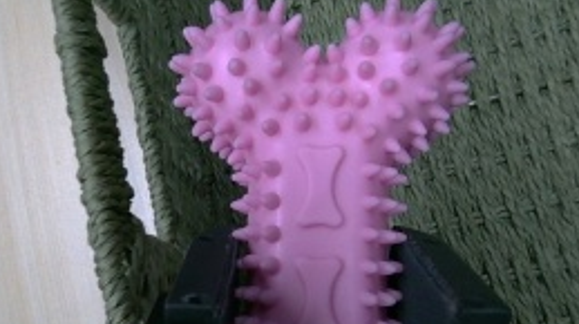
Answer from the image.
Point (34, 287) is 0 centimetres above the work surface.
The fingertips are 12 centimetres off the work surface.
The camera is 23 centimetres above the work surface.
